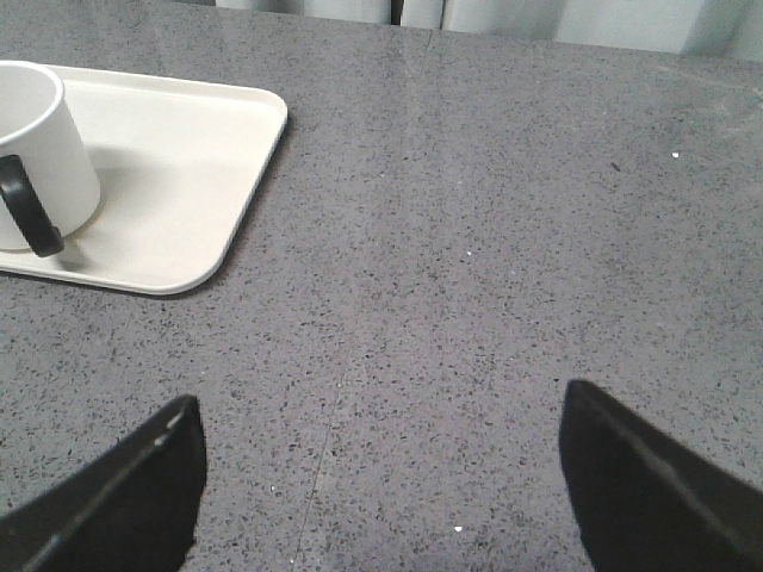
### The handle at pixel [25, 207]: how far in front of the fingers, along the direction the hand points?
The axial distance from the jaws to the handle at pixel [25, 207] is 8.9 inches.

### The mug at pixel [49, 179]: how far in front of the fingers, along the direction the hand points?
The axial distance from the jaws to the mug at pixel [49, 179] is 10.4 inches.

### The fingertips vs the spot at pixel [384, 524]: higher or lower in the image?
In the image, the fingertips appear higher than the spot at pixel [384, 524].

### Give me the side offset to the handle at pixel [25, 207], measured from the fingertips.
Measured sideways from the fingers, the position of the handle at pixel [25, 207] is 7.9 inches to the left.

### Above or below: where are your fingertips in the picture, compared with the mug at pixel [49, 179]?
In the picture, the fingertips are below the mug at pixel [49, 179].

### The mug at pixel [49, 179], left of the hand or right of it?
With the gripper as reference, the mug at pixel [49, 179] sits to the left.

